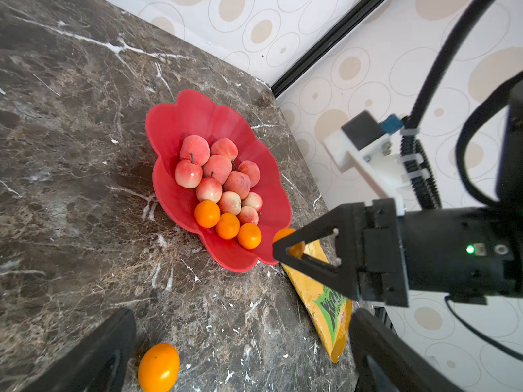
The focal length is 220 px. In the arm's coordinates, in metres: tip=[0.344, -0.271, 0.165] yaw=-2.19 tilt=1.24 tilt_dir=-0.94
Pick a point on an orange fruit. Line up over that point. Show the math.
Orange fruit: pixel (158, 369)
Going straight down, the gripper lands at: (118, 346)
Error right in the picture ≈ 0.027 m
Error up in the picture ≈ -0.015 m
Picture right, in the arm's axes = (cos(yaw), sin(yaw)) = (cos(-2.19), sin(-2.19)) = (-0.580, -0.814)
Picture up, in the arm's axes = (-sin(yaw), cos(yaw)) = (0.814, -0.580)
Move = error right × picture right + error up × picture up = 0.027 × (-0.580, -0.814) + (-0.015) × (0.814, -0.580) = (-0.028, -0.013) m
Target = tip + move = (0.344, -0.271) + (-0.028, -0.013) = (0.316, -0.284) m
Length of the move = √((-0.028)² + (-0.013)²) = 0.031 m
Lined up before the move (within 0.02 m)? 0.031 ≥ 0.02, so no
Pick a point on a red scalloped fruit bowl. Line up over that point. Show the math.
Red scalloped fruit bowl: pixel (193, 116)
Going straight down, the gripper lands at: (118, 346)
Error right in the picture ≈ 0.006 m
Error up in the picture ≈ 0.265 m
Picture right, in the arm's axes = (cos(yaw), sin(yaw)) = (cos(-2.19), sin(-2.19)) = (-0.580, -0.814)
Picture up, in the arm's axes = (-sin(yaw), cos(yaw)) = (0.814, -0.580)
Move = error right × picture right + error up × picture up = 0.006 × (-0.580, -0.814) + 0.265 × (0.814, -0.580) = (0.212, -0.159) m
Target = tip + move = (0.344, -0.271) + (0.212, -0.159) = (0.556, -0.430) m
Length of the move = √(0.212² + (-0.159)²) = 0.265 m
Lined up before the move (within 0.02 m)? 0.265 ≥ 0.02, so no
